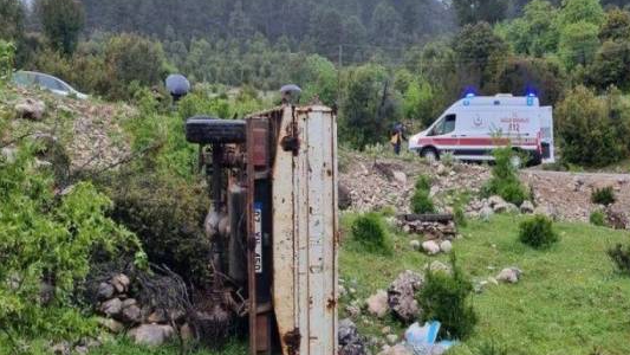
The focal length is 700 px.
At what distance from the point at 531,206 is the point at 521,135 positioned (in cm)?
1021

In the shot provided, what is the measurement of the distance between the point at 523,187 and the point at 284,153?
11.7 meters

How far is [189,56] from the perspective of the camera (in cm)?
6565

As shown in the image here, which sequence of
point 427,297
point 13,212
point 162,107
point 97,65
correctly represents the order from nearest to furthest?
point 13,212 → point 427,297 → point 162,107 → point 97,65

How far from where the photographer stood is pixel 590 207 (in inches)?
657

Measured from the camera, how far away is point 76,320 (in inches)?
127

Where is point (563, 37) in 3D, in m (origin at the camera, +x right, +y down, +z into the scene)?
(18.49, -10.44, 51.57)

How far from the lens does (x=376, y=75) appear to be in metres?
42.9

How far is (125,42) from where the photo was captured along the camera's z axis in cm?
3384

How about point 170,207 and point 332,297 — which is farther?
point 170,207

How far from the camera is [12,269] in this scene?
2894 millimetres

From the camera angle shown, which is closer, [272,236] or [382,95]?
[272,236]

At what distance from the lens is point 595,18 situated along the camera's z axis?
186ft

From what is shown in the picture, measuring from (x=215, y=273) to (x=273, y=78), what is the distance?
54119mm

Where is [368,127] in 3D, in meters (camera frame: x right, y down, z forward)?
(2.56, -2.42, 33.54)

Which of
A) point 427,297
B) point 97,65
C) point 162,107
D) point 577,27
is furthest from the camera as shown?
point 577,27

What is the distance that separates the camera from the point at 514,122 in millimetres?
23994

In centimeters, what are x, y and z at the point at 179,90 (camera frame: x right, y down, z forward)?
(-179, -114, 928)

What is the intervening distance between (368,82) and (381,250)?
25932 millimetres

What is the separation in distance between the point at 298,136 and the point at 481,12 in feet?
217

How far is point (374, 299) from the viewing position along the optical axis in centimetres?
665

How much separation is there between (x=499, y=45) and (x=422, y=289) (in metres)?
40.9

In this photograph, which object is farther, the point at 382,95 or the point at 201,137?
the point at 382,95
